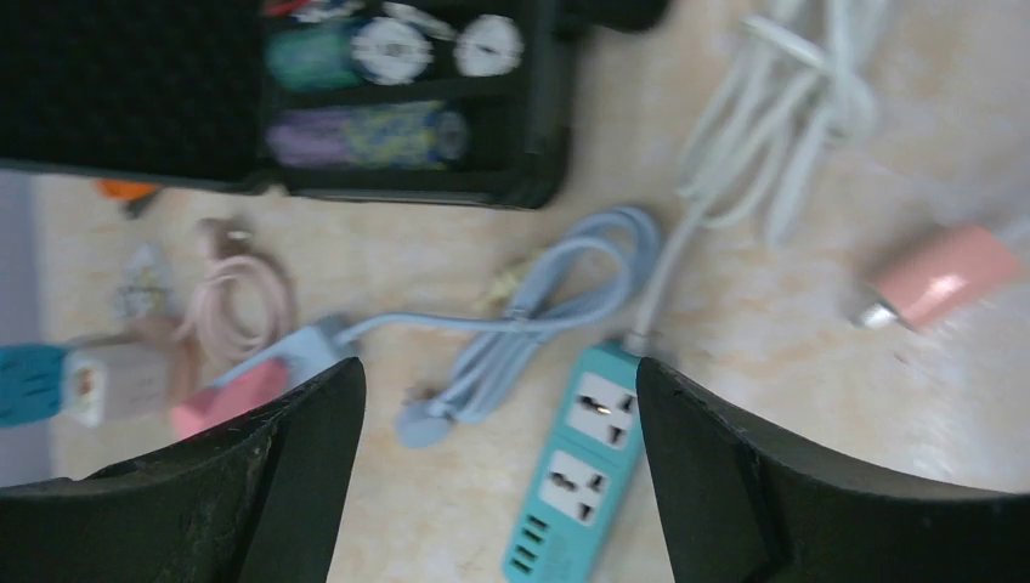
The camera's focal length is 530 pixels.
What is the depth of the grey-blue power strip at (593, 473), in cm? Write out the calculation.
Actual span ≈ 4.9 cm
Edges: (543, 455), (625, 486)
Span in pixels = √((625 - 543)² + (486 - 455)²) = 88 px
Distance = focal length × actual span / span in pixels = 530 × 4.9 / 88 = 29.5 cm
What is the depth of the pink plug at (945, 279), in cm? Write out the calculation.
Actual span ≈ 2.8 cm
Edges: (926, 243), (960, 307)
Span in pixels = √((960 - 926)² + (307 - 243)²) = 72 px
Distance = focal length × actual span / span in pixels = 530 × 2.8 / 72 = 20.6 cm
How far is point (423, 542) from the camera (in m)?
0.388
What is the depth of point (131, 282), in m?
0.556
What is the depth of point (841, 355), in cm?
26.1
